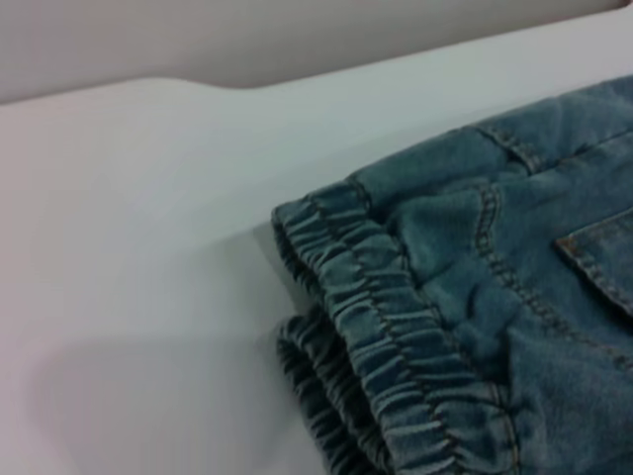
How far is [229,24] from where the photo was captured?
331 mm

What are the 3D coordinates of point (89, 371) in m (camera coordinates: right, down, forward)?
(-0.085, 0.051, 0.234)

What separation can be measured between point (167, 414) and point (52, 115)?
163mm

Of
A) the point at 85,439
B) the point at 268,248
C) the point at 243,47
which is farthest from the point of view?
the point at 243,47

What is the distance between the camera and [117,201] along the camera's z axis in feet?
0.917

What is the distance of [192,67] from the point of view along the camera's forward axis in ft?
1.120

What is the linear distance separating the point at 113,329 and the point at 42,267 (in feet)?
0.137

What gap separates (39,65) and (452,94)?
23.2 centimetres

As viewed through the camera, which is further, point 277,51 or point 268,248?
point 277,51

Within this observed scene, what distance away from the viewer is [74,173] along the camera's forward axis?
28.4 centimetres

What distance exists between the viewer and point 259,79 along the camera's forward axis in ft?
1.217

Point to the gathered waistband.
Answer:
[396,335]

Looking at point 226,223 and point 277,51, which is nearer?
point 226,223

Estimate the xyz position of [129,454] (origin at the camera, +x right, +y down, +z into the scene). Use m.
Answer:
(-0.066, 0.078, 0.221)

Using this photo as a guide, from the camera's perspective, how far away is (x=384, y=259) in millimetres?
230

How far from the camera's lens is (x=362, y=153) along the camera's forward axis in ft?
1.073

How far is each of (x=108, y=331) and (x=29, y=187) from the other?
8.2cm

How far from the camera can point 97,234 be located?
0.879ft
